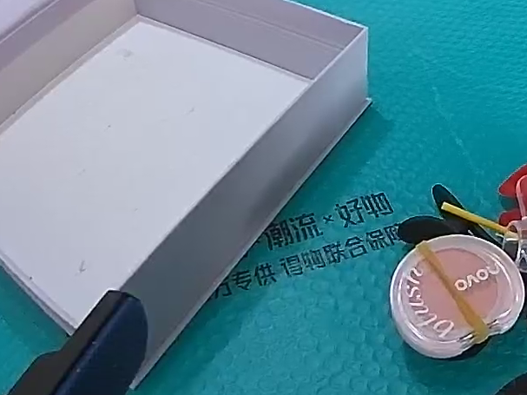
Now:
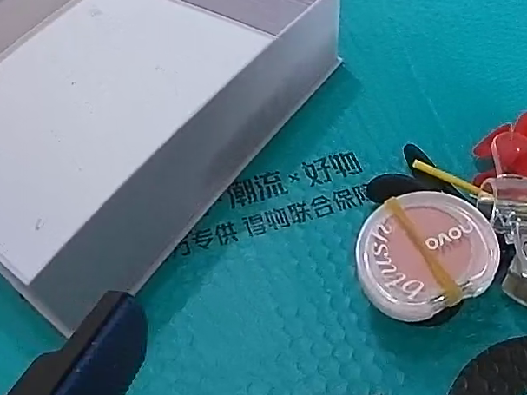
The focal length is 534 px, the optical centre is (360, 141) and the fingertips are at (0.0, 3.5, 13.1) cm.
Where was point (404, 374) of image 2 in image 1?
out of view
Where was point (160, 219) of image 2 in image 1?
[203, 264]
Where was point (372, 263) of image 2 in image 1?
[406, 304]
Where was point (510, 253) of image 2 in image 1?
out of view
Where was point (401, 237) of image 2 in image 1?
[433, 279]
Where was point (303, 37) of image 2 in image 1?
[335, 82]
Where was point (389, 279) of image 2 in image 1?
[422, 319]
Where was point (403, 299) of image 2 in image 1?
[434, 337]
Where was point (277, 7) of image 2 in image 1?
[308, 51]
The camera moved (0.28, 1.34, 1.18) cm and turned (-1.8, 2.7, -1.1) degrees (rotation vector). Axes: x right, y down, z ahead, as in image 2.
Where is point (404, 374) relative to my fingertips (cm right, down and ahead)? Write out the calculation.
Match in image 1: out of view, so can't triangulate
Depth by eye: about 20.0 cm
Right of the camera: about 1.8 cm
Down from the camera: about 9.4 cm
From the fingertips = (right, down, depth) - fingertips = (1.8, 9.4, 20.0) - (0.0, 3.5, 13.1) = (1.8, 5.9, 6.9) cm
Between the fingers? no
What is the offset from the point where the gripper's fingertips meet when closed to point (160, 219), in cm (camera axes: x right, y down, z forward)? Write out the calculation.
Match in image 1: (203, 264)
Lens distortion: too large to triangulate
Depth by eye: about 21.4 cm
Right of the camera: about -8.5 cm
Down from the camera: about 3.3 cm
From the fingertips = (right, down, depth) - fingertips = (-8.5, 3.3, 21.4) - (0.0, 3.5, 13.1) = (-8.5, -0.2, 8.3) cm
Between the fingers? no
